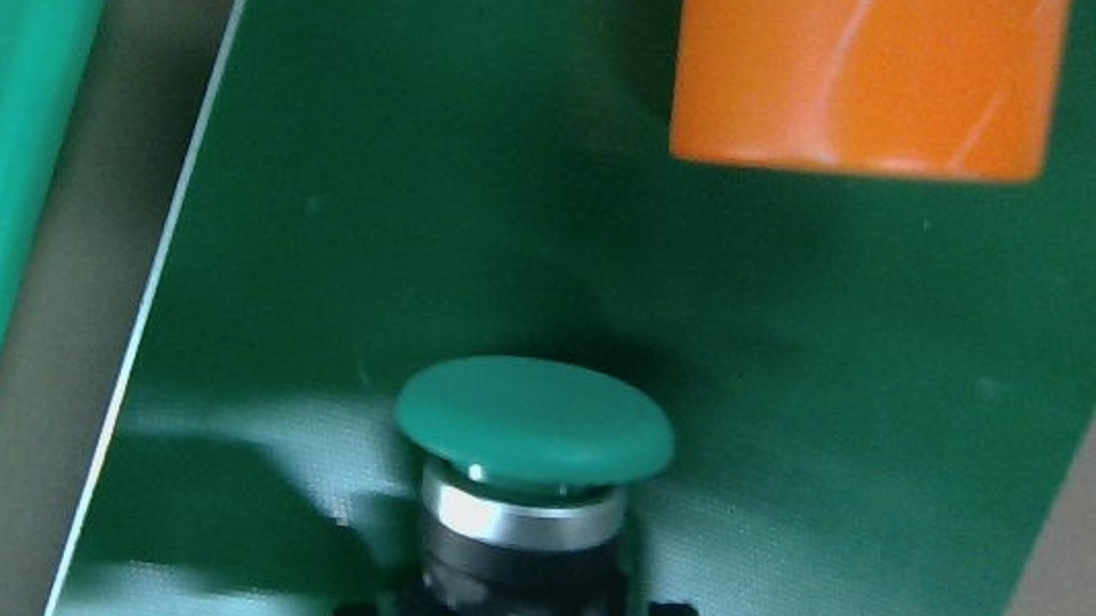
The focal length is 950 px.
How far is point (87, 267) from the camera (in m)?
0.206
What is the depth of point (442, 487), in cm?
13.0
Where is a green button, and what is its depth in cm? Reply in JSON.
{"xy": [528, 424], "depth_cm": 12.8}
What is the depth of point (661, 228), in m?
0.144
